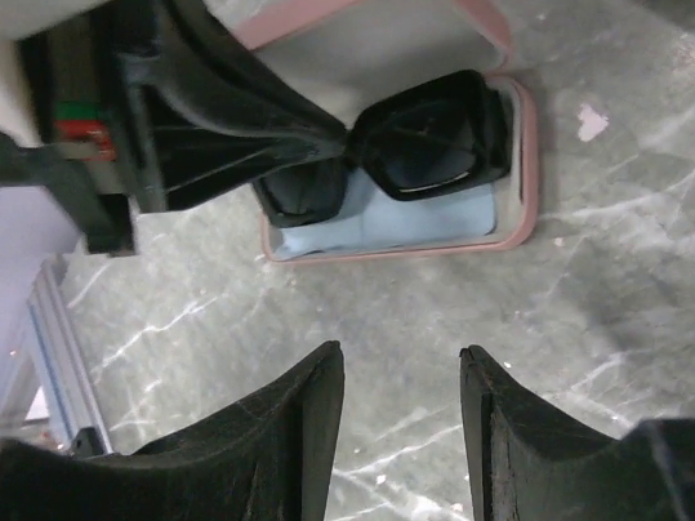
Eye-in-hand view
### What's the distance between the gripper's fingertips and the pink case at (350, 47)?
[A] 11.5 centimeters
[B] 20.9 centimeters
[A] 11.5 centimeters

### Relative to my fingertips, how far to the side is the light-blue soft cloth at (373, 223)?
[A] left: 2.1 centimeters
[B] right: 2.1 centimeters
[A] left: 2.1 centimeters

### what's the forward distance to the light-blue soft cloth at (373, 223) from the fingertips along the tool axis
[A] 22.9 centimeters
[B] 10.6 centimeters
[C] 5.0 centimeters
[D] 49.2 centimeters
[B] 10.6 centimeters

